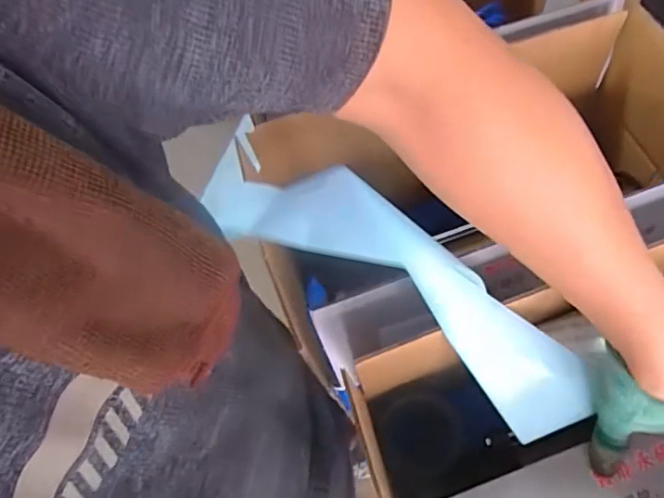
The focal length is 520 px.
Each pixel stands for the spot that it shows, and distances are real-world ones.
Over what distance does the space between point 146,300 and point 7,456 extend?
0.219 feet

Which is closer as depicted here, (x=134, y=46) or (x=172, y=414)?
(x=134, y=46)

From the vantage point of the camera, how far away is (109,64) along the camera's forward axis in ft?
0.665

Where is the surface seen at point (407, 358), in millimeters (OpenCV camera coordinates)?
(68, 97, 454)

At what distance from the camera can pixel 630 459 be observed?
39.3cm

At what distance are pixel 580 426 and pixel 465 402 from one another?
109 mm

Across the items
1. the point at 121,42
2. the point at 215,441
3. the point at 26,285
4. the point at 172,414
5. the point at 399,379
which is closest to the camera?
the point at 26,285

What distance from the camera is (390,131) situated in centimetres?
28.8

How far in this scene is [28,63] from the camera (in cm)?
18.9

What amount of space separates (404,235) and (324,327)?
0.371 ft

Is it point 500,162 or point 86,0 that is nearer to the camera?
point 86,0

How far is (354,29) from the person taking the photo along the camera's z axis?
0.228 m

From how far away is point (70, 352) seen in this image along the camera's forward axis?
0.179 m

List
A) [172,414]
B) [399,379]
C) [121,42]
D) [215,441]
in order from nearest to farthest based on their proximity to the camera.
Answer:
1. [121,42]
2. [172,414]
3. [215,441]
4. [399,379]

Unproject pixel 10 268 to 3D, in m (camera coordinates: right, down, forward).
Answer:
(-0.093, 0.006, 0.164)

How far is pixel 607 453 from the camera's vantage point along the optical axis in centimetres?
38.4

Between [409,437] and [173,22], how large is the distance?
411 millimetres

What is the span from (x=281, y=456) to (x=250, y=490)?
4.0 cm

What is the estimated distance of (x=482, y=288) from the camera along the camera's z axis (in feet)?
1.162

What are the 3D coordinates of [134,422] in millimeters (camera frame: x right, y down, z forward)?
(-80, 72, 223)

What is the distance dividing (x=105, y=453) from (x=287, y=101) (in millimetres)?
166

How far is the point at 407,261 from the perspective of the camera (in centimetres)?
34.5

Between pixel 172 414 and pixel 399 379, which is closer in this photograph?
pixel 172 414
